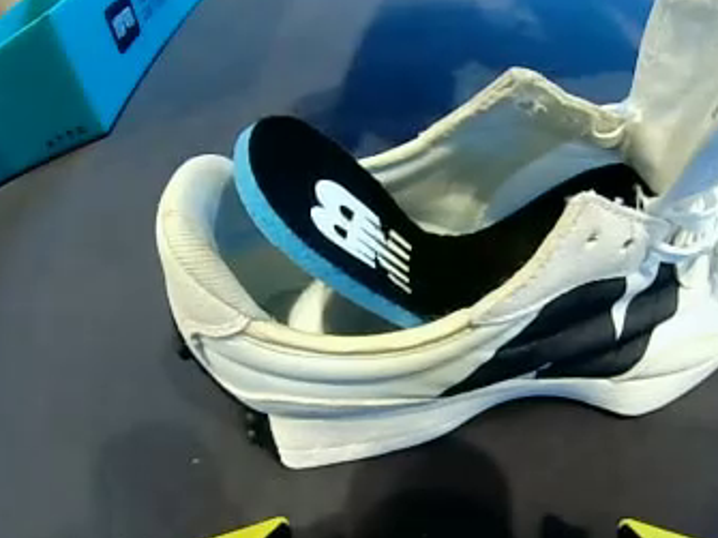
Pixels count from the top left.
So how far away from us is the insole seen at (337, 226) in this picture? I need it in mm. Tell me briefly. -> Estimated at 115 millimetres.
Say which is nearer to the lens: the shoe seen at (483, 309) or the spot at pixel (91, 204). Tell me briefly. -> The shoe seen at (483, 309).
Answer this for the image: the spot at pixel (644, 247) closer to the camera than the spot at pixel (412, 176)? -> Yes
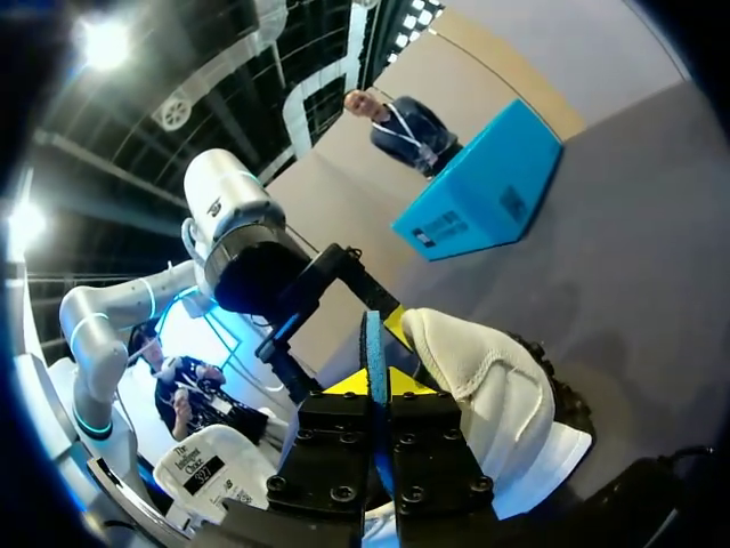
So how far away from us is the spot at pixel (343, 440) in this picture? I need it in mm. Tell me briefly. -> Estimated at 63 millimetres.
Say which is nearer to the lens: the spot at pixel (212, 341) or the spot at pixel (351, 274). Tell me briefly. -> The spot at pixel (351, 274).
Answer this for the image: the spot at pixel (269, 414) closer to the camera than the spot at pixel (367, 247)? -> Yes
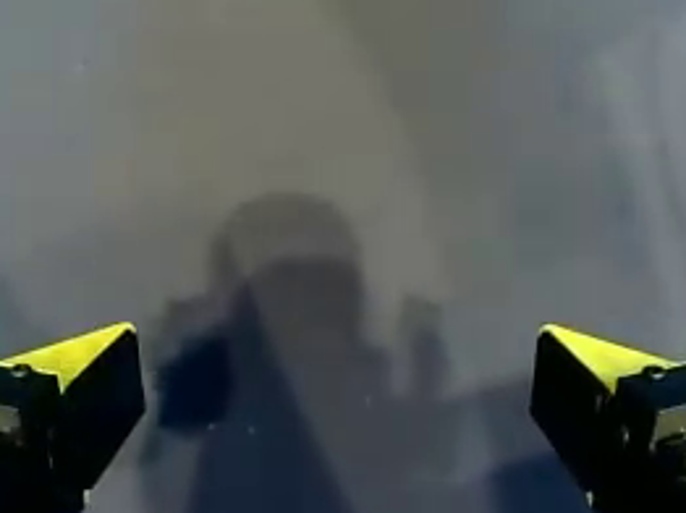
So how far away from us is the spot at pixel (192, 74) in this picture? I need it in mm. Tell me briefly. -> Estimated at 259 millimetres.
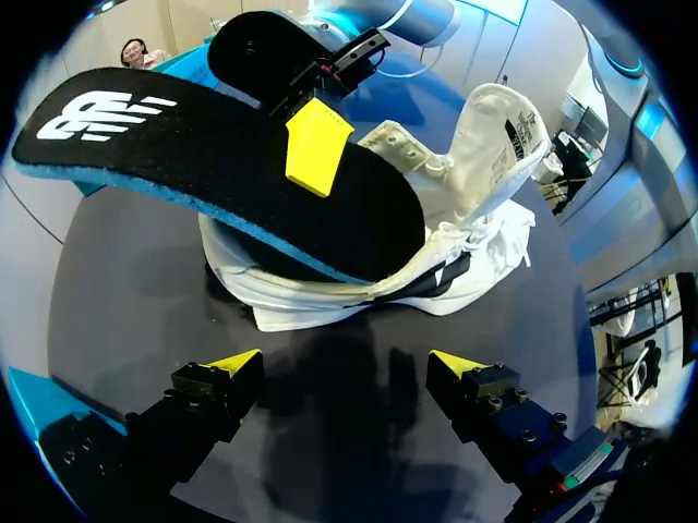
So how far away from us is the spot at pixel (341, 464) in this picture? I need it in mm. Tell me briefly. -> Estimated at 138 millimetres.
